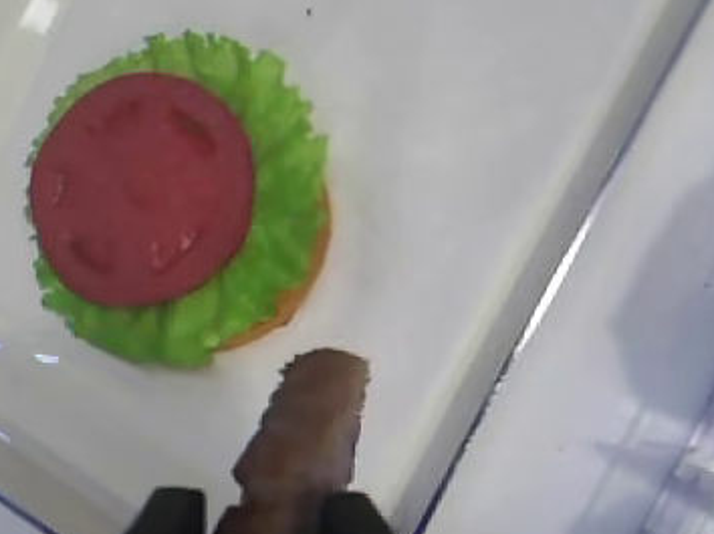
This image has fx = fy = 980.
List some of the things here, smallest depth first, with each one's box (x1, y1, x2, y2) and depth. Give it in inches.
- green lettuce leaf: [28, 32, 327, 367]; 12.7 in
- red tomato slice: [30, 73, 254, 306]; 13.1 in

